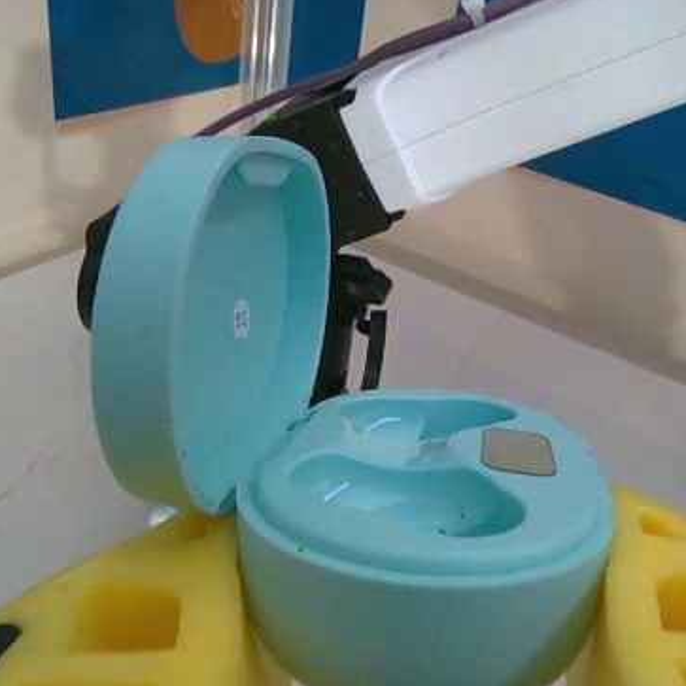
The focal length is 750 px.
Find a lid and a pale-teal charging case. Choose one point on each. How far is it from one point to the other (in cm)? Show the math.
Lid: pixel (161, 388), depth: about 7.4 cm
Pale-teal charging case: pixel (392, 558), depth: about 6.6 cm
Difference across the image: about 2.7 cm
Depth difference = 7.4 - 6.6 = 0.8 cm
Straight-line distance = sqrt(difference across the image^2 + depth difference^2) = sqrt(2.7^2 + 0.8^2) = 2.8 cm
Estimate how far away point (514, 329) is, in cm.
73.2
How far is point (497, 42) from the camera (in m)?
0.270
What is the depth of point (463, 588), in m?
0.064
